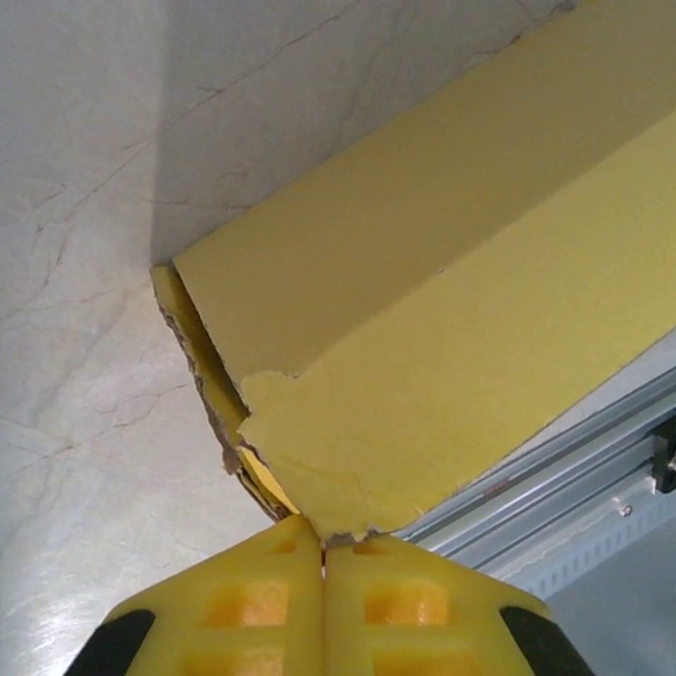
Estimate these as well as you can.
Relative to my fingers, the box at pixel 420,302 is on my right.
To point straight at the box at pixel 420,302, the robot's hand shifts in its camera picture up.
